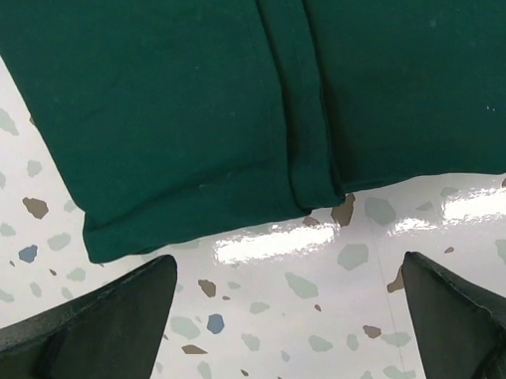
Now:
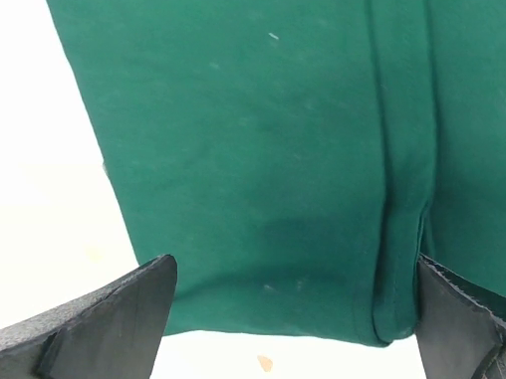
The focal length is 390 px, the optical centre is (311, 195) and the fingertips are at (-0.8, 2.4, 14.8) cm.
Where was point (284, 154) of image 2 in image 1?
[186, 67]
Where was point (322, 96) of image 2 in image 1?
[208, 7]
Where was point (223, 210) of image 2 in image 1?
[144, 129]
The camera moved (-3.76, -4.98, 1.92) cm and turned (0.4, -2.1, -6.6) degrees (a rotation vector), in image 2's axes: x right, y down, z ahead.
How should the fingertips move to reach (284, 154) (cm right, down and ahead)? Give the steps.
Match in image 1: (186, 67)
Lens distortion: small
Without the rotation = (186, 67) rotated by (-0.4, 2.1, 6.6) degrees = (217, 59)
Shift in y = 59 - 154 = -95 px
Pixels from centre = 59 - 195 = -136 px
Depth = (focal length * move down - pixels from centre * move ahead) / shift = (390 * (-4.98) - (-136) * 1.92) / (-95) = (-1942.2 - (-261.12)) / (-95) = -1681.08 / (-95) = 17.7 cm
Right of the camera = (x - centre x) * depth / focal length = (284 - 311) * 17.7 / 390 = -1.2 cm
Down from the camera = (y - centre y) * depth / focal length = (154 - 195) * 17.7 / 390 = -1.9 cm
Offset = (right, down, depth) - fingertips = (-1.2, -1.9, 17.7) - (-0.8, 2.4, 14.8) = (-0.4, -4.3, 2.9) cm
Would closing now pinch that exact spot? no
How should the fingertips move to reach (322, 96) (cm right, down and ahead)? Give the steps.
Match in image 1: (208, 7)
Lens distortion: small
Without the rotation = (208, 7) rotated by (-0.4, 2.1, 6.6) degrees = (245, 2)
Shift in y = 2 - 96 = -94 px
Pixels from centre = 2 - 195 = -193 px
Depth = (focal length * move down - pixels from centre * move ahead) / shift = (390 * (-4.98) - (-193) * 1.92) / (-94) = (-1942.2 - (-370.56)) / (-94) = -1571.64 / (-94) = 16.7 cm
Right of the camera = (x - centre x) * depth / focal length = (322 - 311) * 16.7 / 390 = 0.5 cm
Down from the camera = (y - centre y) * depth / focal length = (96 - 195) * 16.7 / 390 = -4.2 cm
Offset = (right, down, depth) - fingertips = (0.5, -4.2, 16.7) - (-0.8, 2.4, 14.8) = (1.3, -6.6, 1.9) cm
Would closing now pinch that exact spot? no
